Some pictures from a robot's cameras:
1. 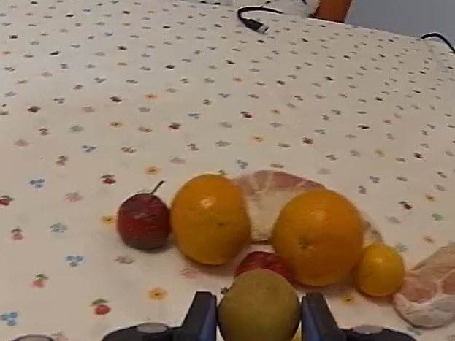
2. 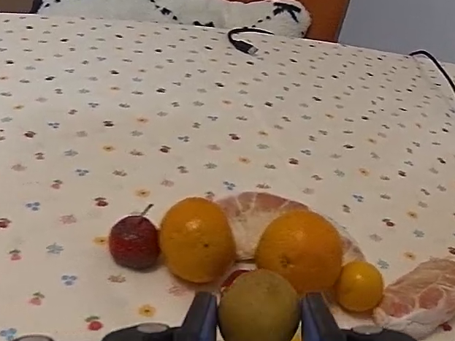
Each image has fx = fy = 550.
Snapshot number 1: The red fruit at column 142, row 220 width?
2.4 centimetres
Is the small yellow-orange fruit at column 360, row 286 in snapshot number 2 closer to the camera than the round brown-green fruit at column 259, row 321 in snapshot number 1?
No
